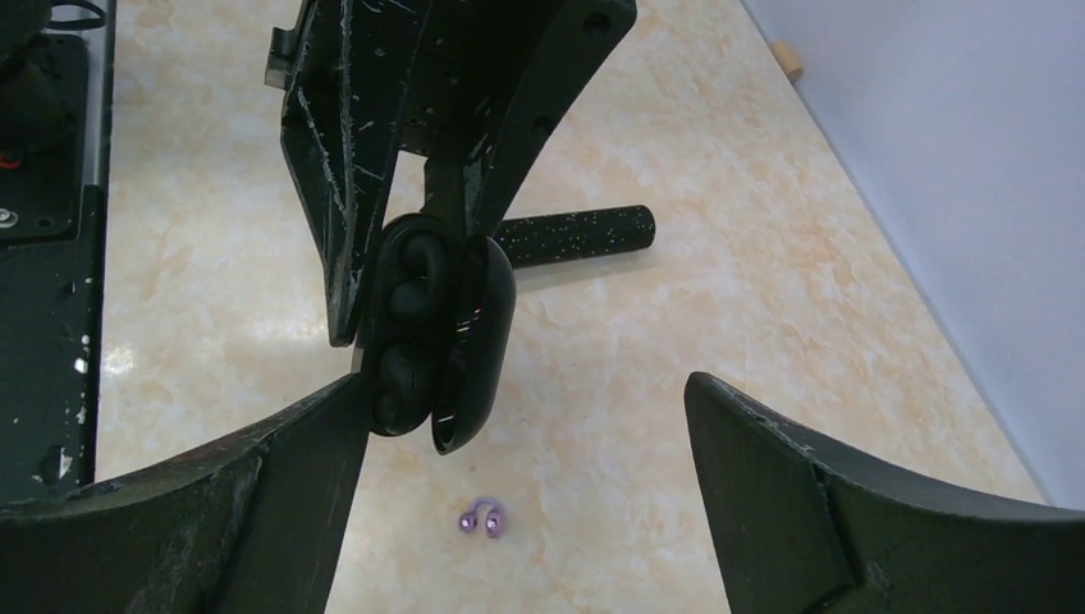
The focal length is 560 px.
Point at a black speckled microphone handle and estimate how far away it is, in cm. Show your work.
Pixel: (563, 237)
Endpoints: (572, 212), (577, 258)
Size in the image = √((577 - 572)² + (258 - 212)²) = 46 px
Physical size ≈ 3.8 cm
Depth = focal length · physical size / size in the image = 560 · 3.8 / 46 = 46.3 cm
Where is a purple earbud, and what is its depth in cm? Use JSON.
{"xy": [468, 518], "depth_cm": 35.9}
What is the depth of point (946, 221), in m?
0.559
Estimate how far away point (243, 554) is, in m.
0.083
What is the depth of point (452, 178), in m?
0.187
